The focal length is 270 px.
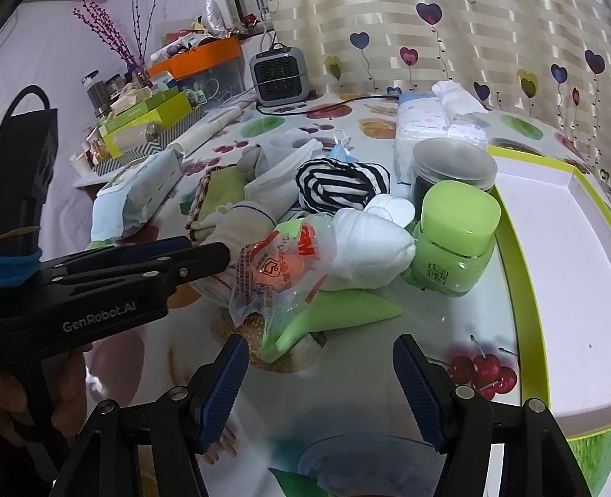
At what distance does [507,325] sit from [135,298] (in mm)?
209

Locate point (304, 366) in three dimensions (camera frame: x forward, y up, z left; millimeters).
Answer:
(151, -72, 1)

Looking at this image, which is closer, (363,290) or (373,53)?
(363,290)

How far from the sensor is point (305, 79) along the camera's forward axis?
0.495 m

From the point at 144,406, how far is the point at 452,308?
17.7cm

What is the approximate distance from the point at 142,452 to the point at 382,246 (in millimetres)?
213

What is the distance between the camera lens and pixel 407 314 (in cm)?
16.0

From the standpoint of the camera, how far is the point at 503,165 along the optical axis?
0.752 ft

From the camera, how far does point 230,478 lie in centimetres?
10.7

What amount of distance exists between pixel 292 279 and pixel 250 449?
0.105m

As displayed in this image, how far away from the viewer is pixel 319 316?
14.5cm

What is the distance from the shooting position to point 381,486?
0.092 m

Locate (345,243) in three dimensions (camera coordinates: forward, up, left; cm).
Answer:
(14.5, 0.3, -2.1)

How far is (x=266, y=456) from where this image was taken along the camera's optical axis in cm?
11.5

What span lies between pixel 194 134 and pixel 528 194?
1.703ft

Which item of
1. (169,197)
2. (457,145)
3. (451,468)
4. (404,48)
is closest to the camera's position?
(451,468)

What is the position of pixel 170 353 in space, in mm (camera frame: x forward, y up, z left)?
(174, -77, 104)

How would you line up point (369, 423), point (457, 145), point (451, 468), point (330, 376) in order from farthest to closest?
point (457, 145), point (330, 376), point (369, 423), point (451, 468)

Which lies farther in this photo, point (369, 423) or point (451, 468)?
point (369, 423)

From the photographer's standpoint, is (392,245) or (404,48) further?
(404,48)

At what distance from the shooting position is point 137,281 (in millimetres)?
90

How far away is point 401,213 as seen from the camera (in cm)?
17.2

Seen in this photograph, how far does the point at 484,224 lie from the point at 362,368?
4.27 inches
